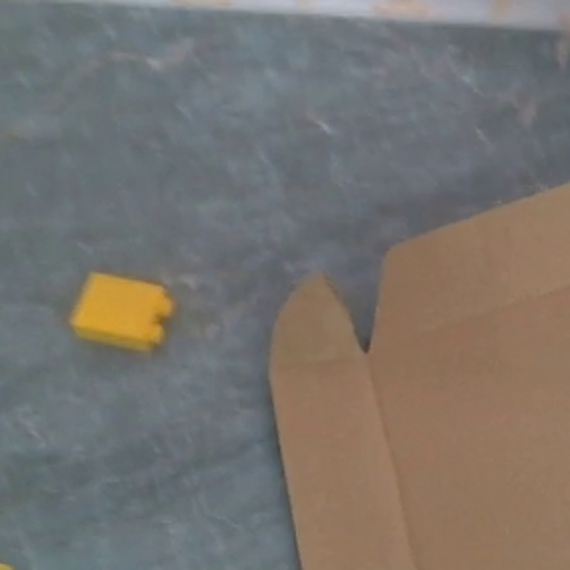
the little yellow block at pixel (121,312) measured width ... 4 centimetres.
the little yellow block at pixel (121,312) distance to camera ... 39 centimetres.
